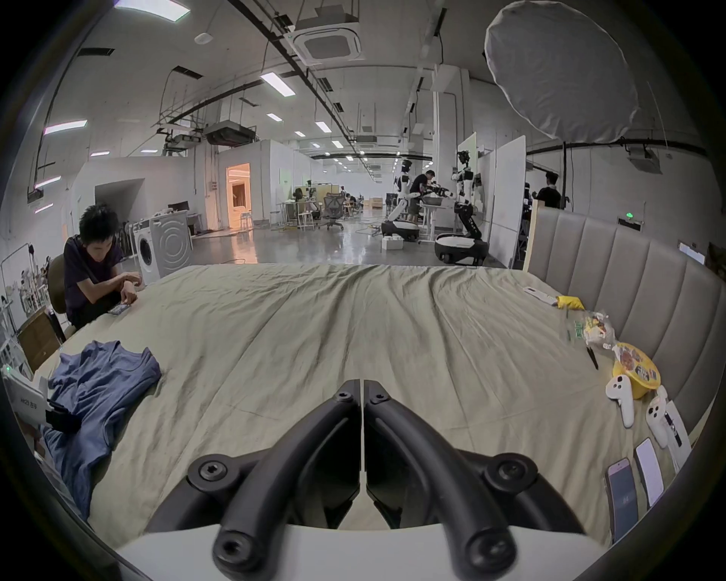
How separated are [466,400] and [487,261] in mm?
3020

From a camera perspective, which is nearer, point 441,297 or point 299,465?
point 299,465

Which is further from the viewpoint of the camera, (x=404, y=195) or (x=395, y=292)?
(x=404, y=195)

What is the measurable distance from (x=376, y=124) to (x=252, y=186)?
469.6cm

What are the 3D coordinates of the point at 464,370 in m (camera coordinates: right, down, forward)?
(0.193, 0.153, 0.364)

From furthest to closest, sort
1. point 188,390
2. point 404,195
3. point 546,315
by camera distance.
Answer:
point 404,195 → point 546,315 → point 188,390

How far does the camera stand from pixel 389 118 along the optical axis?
566.7 centimetres

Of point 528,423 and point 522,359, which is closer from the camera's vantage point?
point 528,423

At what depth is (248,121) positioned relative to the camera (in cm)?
492.8

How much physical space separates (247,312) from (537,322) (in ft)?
2.77

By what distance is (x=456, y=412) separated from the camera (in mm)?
281

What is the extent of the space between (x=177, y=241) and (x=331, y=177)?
567.8 cm

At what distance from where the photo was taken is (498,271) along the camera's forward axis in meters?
0.92

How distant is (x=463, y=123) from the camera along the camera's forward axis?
4.21m

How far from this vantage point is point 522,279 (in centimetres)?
81.1

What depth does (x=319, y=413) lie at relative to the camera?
7.6 cm

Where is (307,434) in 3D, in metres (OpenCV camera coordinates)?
(-0.019, 0.050, 0.063)

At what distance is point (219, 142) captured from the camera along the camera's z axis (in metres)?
4.63

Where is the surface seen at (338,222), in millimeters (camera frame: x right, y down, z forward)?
(-665, -1848, 5598)

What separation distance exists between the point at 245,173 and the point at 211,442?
8.09 meters

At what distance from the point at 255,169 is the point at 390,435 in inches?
306.76

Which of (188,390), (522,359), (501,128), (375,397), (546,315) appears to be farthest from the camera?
(501,128)

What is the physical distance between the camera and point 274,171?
5939 millimetres
